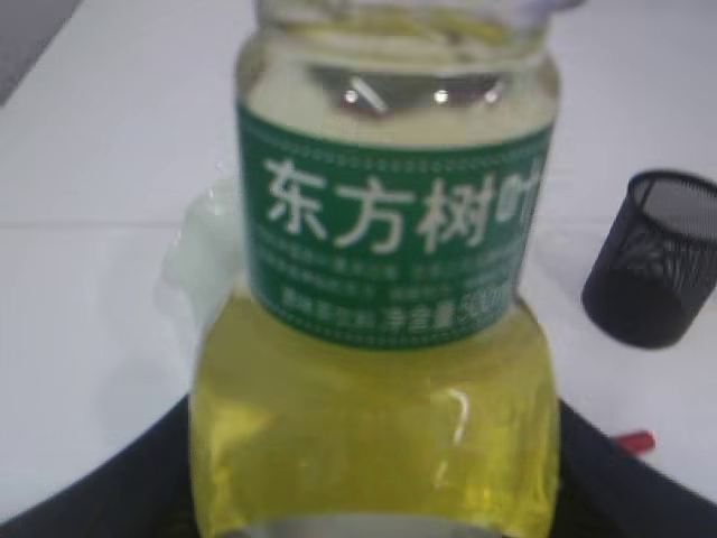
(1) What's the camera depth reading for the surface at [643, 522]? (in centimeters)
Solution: It's about 6.4 centimetres away.
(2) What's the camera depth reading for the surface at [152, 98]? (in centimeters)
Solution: It's about 65.9 centimetres away.
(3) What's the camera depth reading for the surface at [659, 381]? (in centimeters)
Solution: It's about 39.8 centimetres away.
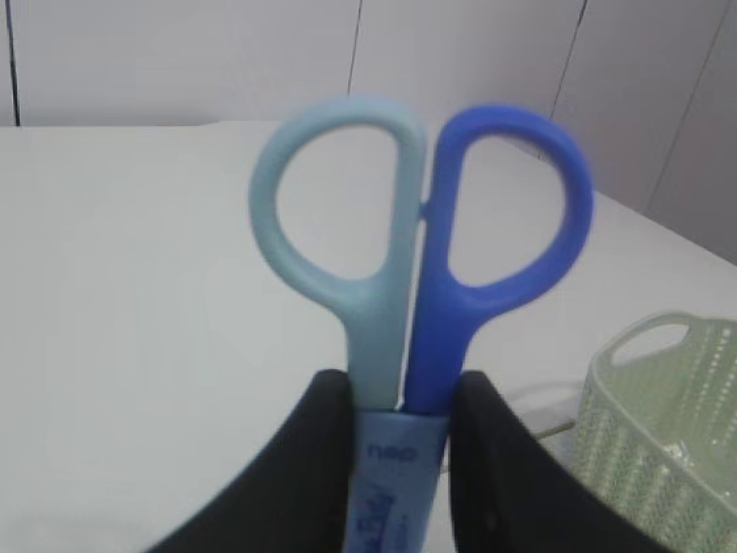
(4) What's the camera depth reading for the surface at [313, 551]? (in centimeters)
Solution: It's about 7.4 centimetres away.
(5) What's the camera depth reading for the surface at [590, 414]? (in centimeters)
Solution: It's about 30.2 centimetres away.
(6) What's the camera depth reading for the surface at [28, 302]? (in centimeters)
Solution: It's about 44.0 centimetres away.
